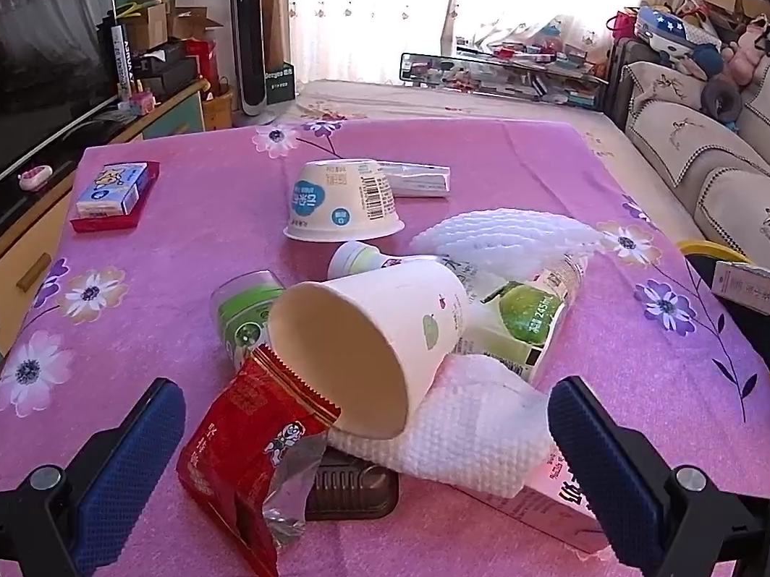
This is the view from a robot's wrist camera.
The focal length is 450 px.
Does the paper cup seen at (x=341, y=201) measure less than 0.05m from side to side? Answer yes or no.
No.
